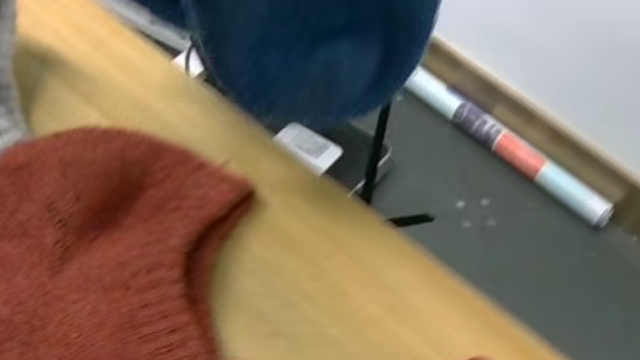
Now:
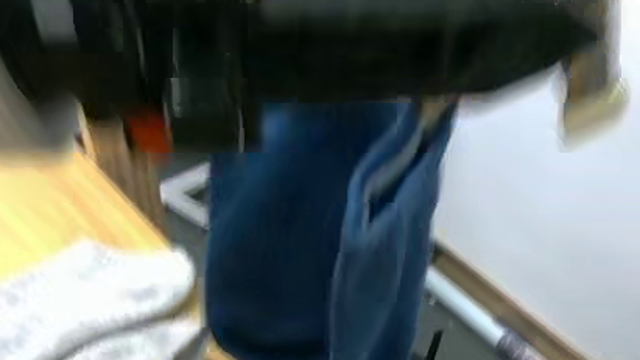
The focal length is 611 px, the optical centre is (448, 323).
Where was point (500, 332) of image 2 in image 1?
[456, 102]
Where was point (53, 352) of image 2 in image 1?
out of view
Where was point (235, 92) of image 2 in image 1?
moved
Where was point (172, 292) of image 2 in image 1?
out of view
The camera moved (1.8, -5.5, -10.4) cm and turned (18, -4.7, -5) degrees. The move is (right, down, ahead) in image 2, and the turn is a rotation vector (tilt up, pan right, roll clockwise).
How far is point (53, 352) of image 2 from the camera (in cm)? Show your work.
In image 1: out of view, so can't triangulate
Depth by eye ≈ 30.9 cm
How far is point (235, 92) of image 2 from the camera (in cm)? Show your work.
In image 1: it moved, so can't triangulate
Depth by eye ≈ 11.2 cm
